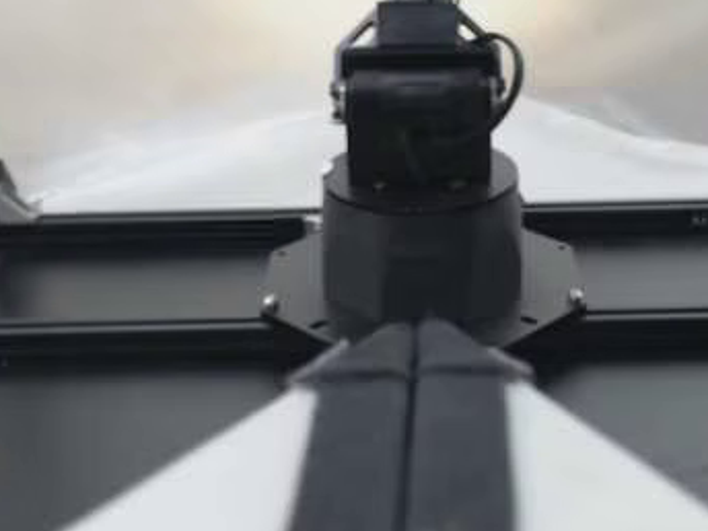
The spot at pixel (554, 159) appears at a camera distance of 1.061 meters.
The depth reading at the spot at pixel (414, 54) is 0.742 meters.
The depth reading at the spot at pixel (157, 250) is 0.936 meters.
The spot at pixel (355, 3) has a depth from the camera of 1.082 meters.
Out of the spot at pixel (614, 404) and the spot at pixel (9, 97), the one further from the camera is the spot at pixel (9, 97).
